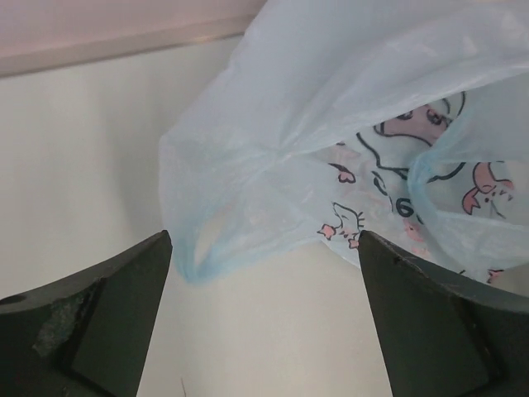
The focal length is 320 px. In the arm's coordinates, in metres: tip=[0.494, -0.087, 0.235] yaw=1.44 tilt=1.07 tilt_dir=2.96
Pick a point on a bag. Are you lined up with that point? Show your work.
Bag: pixel (289, 148)
Spot straight below the gripper: (248, 253)
Offset right in the image ≈ 0.024 m
Offset up in the image ≈ 0.069 m
Image right, in the arm's axes = (cos(yaw), sin(yaw)) = (cos(1.44), sin(1.44)) = (0.130, 0.991)
Image up, in the arm's axes = (-sin(yaw), cos(yaw)) = (-0.991, 0.130)
Move = offset right × image right + offset up × image up = 0.024 × (0.130, 0.991) + 0.069 × (-0.991, 0.130) = (-0.065, 0.033) m
Goal = tip + move = (0.494, -0.087) + (-0.065, 0.033) = (0.429, -0.054) m
Distance to move = √((-0.065)² + 0.033²) = 0.073 m
Lined up (within 0.02 m)? 0.073 ≥ 0.02, so no
